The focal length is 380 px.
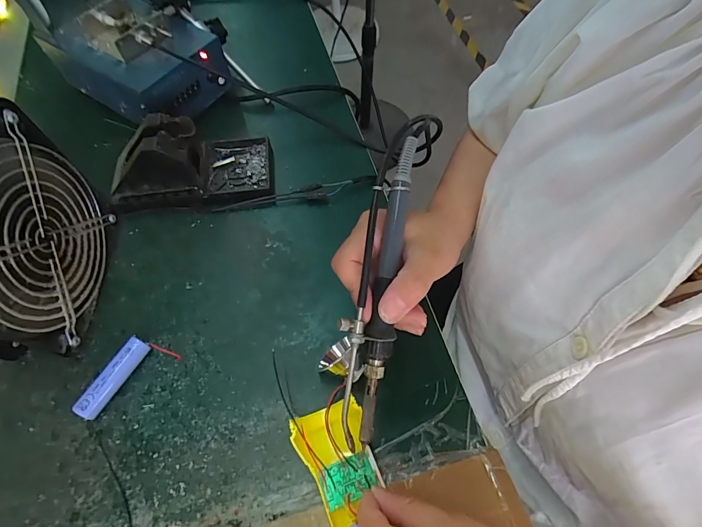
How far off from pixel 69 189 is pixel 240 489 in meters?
0.257

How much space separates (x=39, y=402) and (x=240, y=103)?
34.0 centimetres

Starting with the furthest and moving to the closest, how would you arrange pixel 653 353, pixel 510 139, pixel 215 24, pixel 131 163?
pixel 215 24, pixel 131 163, pixel 510 139, pixel 653 353

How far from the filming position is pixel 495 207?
0.911ft

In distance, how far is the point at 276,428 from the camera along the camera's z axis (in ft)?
0.957

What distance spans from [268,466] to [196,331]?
124mm

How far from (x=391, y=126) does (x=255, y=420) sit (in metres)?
1.160

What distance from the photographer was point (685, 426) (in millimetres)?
169

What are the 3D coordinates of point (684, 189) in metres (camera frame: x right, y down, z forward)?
(0.151, -0.033, 0.171)

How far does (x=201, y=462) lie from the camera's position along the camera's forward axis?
0.279m

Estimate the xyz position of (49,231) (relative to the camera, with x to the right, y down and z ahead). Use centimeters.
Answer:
(-21.8, -2.3, 27.4)

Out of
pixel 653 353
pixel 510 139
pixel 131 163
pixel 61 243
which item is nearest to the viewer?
pixel 653 353

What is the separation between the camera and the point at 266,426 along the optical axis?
0.292 m

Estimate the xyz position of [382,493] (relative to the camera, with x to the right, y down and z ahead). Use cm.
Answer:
(1.9, 13.9, 22.9)

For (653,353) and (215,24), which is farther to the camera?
(215,24)

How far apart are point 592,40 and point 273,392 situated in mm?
304

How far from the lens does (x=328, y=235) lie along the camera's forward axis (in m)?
0.374

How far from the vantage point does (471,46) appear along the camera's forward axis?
131.0 cm

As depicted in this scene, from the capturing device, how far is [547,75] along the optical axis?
231mm

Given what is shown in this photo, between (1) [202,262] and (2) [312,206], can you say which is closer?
(1) [202,262]

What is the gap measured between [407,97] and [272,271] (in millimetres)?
1175

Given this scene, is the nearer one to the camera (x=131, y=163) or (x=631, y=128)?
(x=631, y=128)

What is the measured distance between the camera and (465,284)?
0.319 m
